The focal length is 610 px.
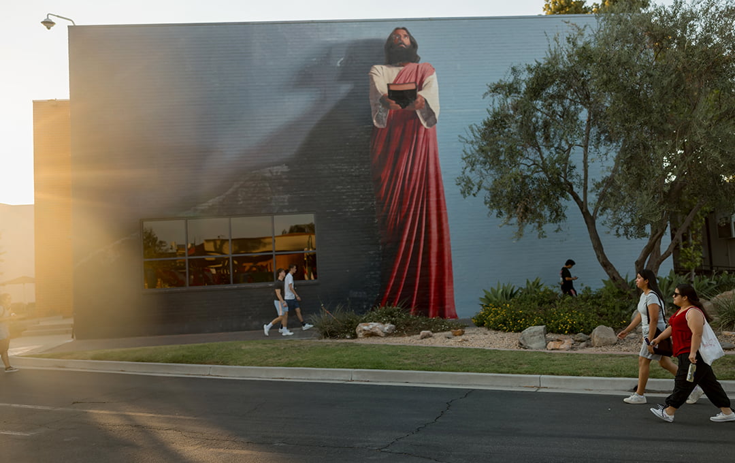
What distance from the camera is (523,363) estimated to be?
1009 centimetres

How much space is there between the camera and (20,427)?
7.44 meters

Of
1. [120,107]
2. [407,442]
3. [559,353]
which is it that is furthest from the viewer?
[120,107]

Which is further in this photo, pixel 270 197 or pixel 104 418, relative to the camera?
pixel 270 197

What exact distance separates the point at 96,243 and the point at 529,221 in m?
12.5

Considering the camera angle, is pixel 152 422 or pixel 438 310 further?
pixel 438 310

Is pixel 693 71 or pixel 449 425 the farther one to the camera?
pixel 693 71

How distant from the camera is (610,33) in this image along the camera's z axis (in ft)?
44.0

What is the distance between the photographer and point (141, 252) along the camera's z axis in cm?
1848

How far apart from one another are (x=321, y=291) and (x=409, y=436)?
12213mm

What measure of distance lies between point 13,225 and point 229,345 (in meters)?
70.4

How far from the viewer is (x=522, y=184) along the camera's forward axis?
14992 mm

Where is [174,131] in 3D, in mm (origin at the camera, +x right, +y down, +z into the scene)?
(-5863, -3030, 18672)

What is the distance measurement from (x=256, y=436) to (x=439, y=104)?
14459 mm

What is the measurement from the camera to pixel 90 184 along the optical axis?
18.5 metres

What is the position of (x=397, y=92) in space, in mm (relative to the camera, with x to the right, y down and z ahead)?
(929, -4367, 19281)

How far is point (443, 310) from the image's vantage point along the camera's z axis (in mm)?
18734

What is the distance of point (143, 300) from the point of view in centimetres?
1830

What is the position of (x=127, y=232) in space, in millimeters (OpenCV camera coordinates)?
(-7217, 31, 18484)

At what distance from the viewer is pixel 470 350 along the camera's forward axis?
11766mm

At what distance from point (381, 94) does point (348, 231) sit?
14.5ft

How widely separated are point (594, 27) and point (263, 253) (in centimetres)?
1267

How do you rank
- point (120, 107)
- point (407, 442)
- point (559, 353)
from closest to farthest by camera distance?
point (407, 442) → point (559, 353) → point (120, 107)
